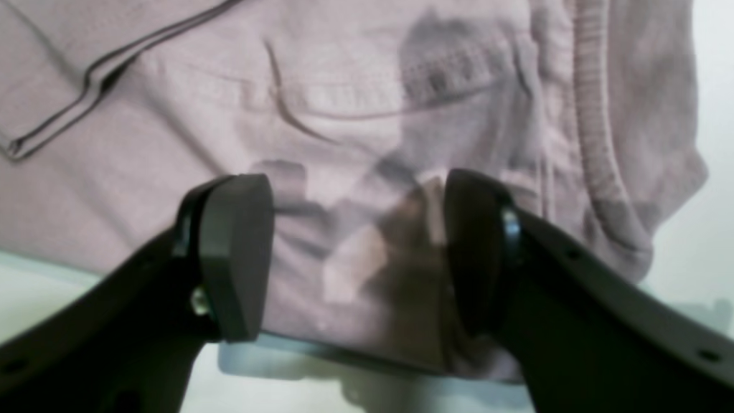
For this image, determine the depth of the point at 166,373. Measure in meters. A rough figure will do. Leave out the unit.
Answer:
0.07
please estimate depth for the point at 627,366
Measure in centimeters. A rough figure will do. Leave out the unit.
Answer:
6
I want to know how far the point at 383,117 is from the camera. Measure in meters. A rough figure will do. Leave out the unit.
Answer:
0.12
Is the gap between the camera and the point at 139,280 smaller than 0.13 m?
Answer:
yes
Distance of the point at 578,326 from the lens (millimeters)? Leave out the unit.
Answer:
68
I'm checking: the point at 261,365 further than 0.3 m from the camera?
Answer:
no
